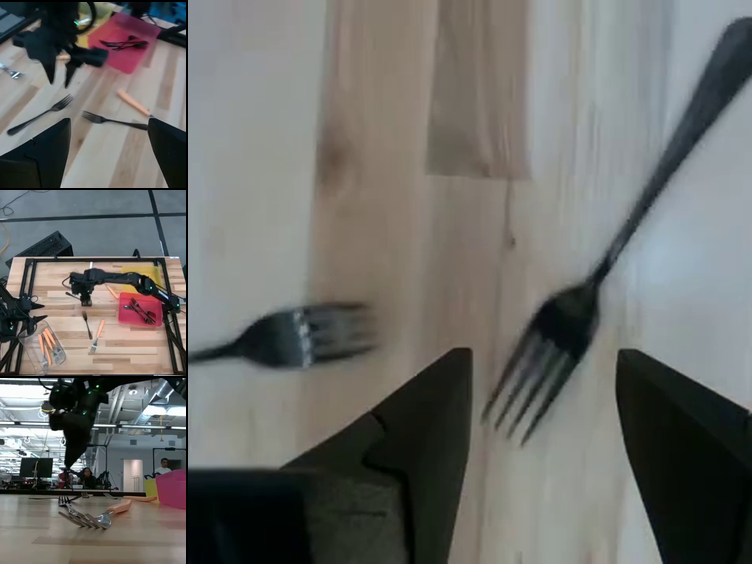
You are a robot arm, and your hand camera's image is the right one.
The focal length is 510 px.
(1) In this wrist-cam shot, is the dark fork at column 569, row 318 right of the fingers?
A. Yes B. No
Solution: A
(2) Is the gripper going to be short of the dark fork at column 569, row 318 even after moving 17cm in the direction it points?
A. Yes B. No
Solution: B
